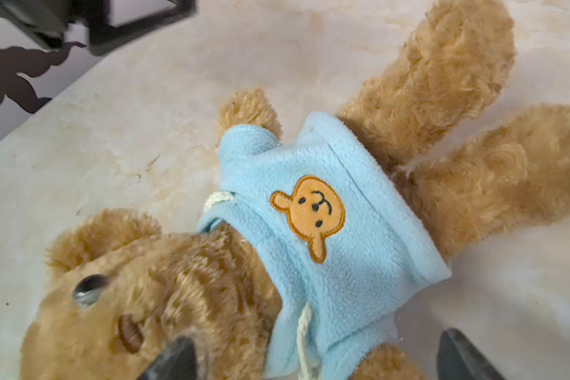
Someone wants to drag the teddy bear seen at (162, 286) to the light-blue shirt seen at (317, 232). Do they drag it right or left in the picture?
right

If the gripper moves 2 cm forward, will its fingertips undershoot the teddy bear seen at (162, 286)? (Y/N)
Y

